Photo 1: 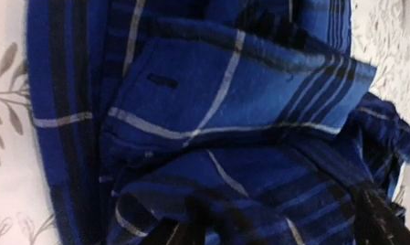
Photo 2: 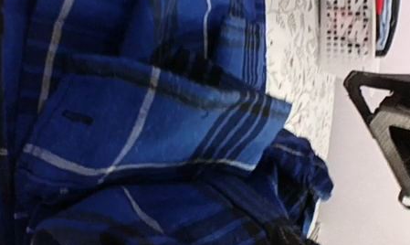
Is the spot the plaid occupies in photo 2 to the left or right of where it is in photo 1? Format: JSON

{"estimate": "left"}

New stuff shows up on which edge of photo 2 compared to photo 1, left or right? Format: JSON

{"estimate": "right"}

